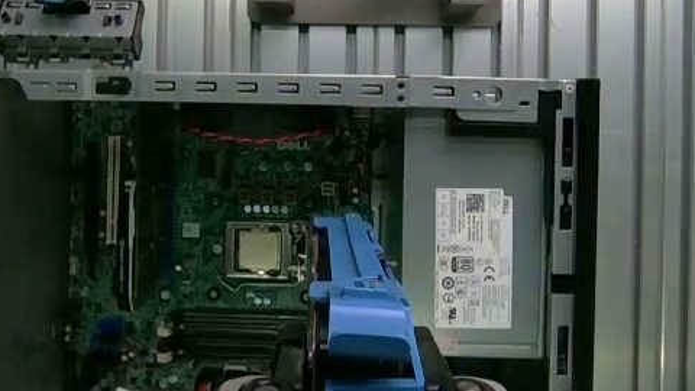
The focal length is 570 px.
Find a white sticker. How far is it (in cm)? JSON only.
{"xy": [474, 258], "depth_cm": 31.5}
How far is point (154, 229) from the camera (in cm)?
41.6
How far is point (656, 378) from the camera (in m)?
0.470
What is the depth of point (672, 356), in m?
0.470
